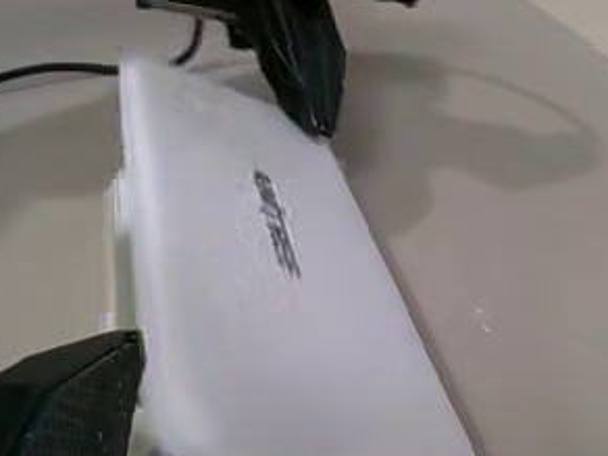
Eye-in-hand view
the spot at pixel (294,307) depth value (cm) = 22.5
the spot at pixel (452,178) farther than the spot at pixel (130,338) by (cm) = 26.8
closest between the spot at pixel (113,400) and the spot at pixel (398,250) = spot at pixel (113,400)
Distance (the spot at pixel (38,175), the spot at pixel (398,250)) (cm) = 16.3
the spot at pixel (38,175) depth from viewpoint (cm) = 37.2
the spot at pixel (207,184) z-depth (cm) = 25.2
